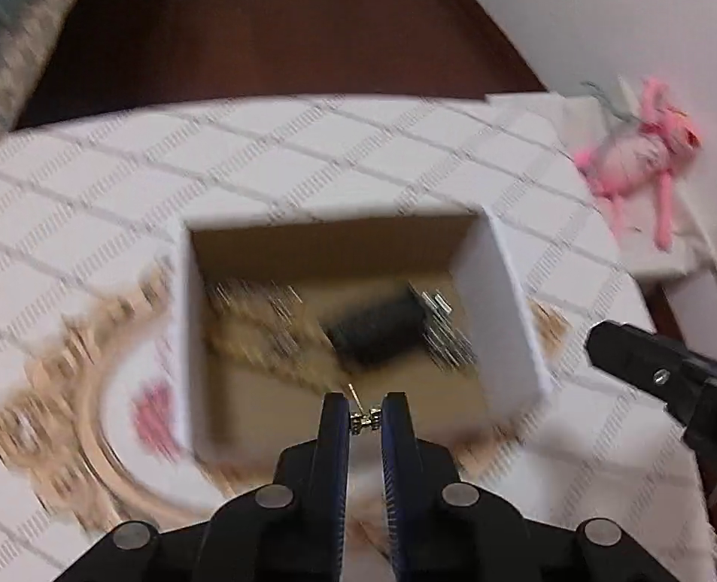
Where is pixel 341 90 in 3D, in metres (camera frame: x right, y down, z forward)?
(-0.043, -0.498, 1.073)

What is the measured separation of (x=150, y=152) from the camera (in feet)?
1.094

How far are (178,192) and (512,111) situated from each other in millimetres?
329

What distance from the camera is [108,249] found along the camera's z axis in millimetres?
289

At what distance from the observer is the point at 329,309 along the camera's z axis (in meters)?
0.294

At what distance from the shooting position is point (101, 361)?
254 mm

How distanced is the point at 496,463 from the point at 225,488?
16.3 cm

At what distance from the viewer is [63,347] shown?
25.2cm

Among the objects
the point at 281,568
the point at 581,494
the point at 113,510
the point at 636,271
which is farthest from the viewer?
the point at 636,271

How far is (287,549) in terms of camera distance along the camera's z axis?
2.65 inches

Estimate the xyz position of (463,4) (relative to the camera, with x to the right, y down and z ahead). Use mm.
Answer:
(364, -998, 1356)

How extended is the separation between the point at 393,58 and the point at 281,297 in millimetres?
1112

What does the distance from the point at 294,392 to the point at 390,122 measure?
9.83 inches

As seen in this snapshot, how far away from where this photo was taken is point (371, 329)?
0.766 feet

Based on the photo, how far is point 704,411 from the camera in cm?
9.9

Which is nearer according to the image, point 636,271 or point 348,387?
point 348,387

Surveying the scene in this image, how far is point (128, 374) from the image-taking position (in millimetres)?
254

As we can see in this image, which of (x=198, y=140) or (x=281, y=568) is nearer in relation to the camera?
(x=281, y=568)

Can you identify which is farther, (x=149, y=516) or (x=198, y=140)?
(x=198, y=140)

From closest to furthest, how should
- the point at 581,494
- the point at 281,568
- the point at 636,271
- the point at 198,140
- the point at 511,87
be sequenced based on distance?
the point at 281,568
the point at 581,494
the point at 198,140
the point at 636,271
the point at 511,87

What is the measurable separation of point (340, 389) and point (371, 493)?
0.064m

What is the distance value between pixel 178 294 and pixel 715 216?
0.881m

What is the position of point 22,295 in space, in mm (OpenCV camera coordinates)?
(-235, 4, 261)
